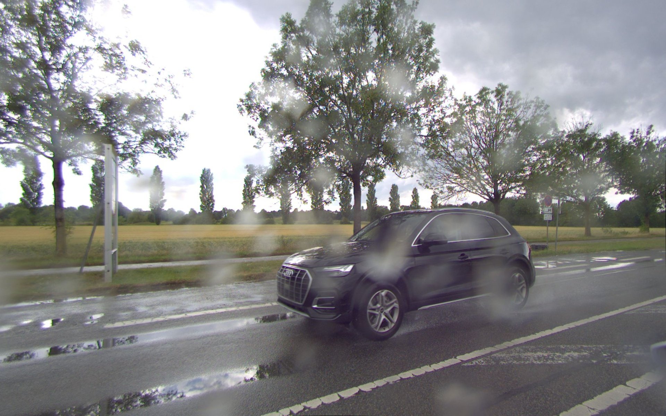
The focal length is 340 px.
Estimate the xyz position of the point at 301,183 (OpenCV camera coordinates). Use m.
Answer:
(-2.14, -1.63, 21.54)

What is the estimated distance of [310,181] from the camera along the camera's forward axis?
20.1 m

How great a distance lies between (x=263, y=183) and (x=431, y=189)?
45.8ft

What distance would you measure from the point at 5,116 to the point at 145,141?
460 centimetres

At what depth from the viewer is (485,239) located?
5065mm

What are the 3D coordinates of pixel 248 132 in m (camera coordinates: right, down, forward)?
(-4.95, -4.30, 19.53)

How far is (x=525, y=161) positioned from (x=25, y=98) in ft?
100

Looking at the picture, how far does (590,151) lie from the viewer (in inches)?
1412

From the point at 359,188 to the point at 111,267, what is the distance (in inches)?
541

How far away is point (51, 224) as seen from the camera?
44.6 ft

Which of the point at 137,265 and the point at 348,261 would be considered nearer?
the point at 348,261

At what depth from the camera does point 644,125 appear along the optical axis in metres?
42.3

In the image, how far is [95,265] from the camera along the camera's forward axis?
11.4m

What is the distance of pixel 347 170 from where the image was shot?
68.0 ft

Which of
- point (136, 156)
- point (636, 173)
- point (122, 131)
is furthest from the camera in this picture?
point (636, 173)

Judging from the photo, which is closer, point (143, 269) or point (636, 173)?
point (143, 269)

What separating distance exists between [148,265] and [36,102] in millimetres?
7115

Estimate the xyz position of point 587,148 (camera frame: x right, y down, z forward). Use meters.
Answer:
(25.18, -5.92, 34.20)

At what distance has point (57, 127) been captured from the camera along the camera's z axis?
1310cm

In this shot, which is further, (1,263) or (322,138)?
(322,138)

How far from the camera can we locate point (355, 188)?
20636 mm

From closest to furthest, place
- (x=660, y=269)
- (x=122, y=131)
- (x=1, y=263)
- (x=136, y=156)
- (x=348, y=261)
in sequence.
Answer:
(x=348, y=261) < (x=660, y=269) < (x=1, y=263) < (x=122, y=131) < (x=136, y=156)

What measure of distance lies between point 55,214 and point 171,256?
4573 mm
